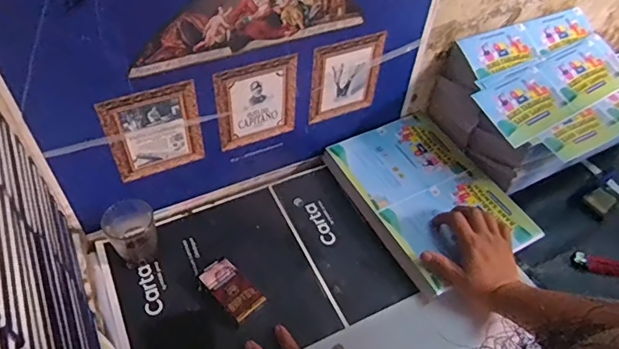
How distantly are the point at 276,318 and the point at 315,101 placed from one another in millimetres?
325

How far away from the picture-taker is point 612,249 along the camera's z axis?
73.6cm

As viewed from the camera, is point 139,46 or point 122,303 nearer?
point 139,46

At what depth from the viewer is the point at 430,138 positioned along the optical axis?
832 mm

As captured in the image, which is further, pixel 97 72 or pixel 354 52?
pixel 354 52

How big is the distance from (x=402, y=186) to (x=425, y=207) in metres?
0.05

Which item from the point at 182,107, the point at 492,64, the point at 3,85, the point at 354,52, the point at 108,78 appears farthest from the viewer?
the point at 492,64

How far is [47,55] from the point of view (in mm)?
497

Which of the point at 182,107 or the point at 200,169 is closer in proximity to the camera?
the point at 182,107

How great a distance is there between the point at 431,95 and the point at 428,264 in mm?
328

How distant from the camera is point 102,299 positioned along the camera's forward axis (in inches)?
25.35

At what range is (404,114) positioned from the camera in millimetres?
858

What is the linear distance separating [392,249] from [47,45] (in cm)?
51.9

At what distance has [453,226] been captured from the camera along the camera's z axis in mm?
695

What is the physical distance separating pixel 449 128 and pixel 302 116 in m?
0.27

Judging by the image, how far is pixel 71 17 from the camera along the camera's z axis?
484 mm

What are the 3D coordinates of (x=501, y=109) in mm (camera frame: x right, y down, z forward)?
(294, -99, 721)

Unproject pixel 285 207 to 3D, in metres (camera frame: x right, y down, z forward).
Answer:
(-0.039, 0.054, 0.761)

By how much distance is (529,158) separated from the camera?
735mm

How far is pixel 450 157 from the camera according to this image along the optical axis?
2.654 feet

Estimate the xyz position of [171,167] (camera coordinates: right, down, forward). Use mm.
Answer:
(-203, -10, 695)

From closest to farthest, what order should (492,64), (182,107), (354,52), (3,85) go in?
(3,85) → (182,107) → (354,52) → (492,64)

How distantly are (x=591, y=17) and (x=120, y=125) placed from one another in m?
0.87
